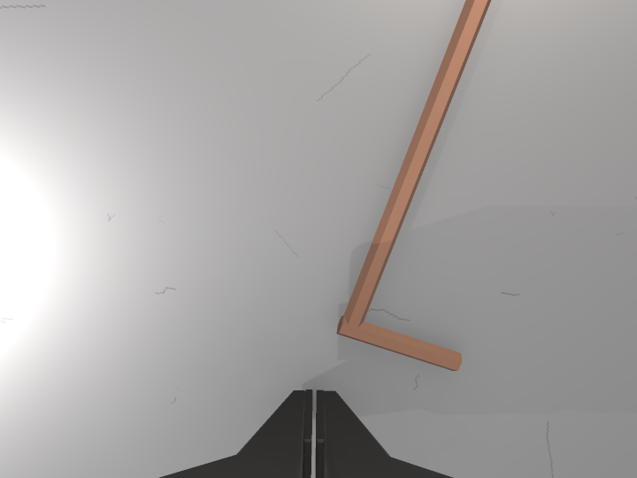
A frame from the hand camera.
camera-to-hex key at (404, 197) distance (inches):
4
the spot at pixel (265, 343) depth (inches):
4
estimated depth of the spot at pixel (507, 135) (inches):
4
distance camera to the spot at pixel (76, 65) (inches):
4
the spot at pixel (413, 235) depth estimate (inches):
4
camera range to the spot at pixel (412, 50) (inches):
4
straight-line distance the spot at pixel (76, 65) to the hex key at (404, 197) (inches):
3
